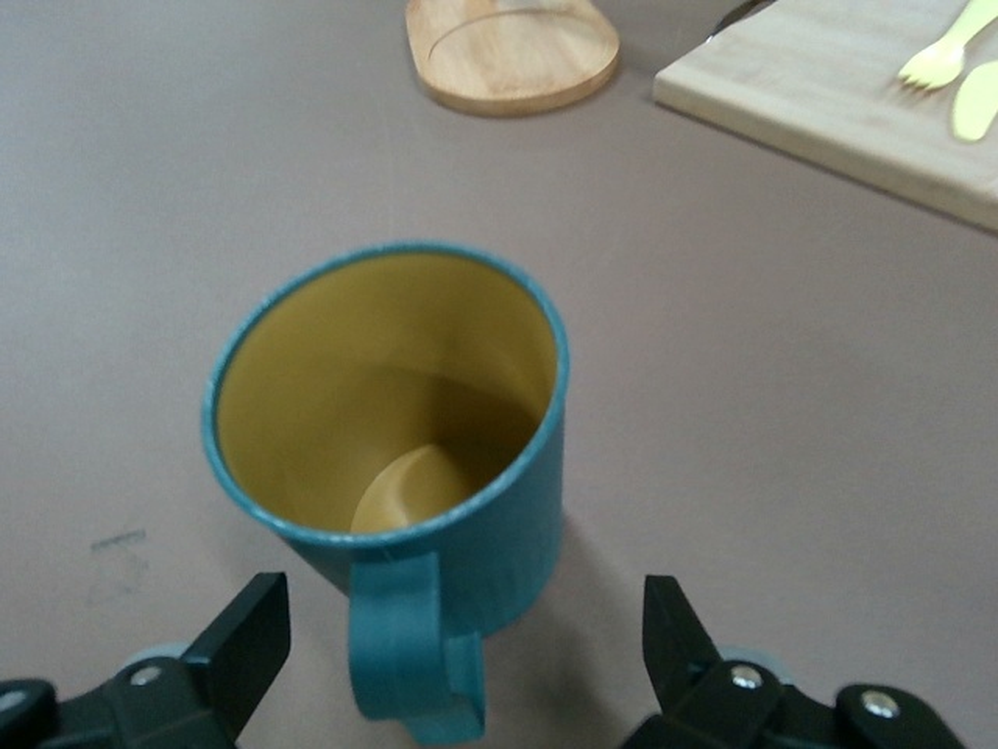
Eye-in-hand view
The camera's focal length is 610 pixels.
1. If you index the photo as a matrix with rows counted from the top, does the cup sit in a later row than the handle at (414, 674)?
No.
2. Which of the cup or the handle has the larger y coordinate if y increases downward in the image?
The handle.
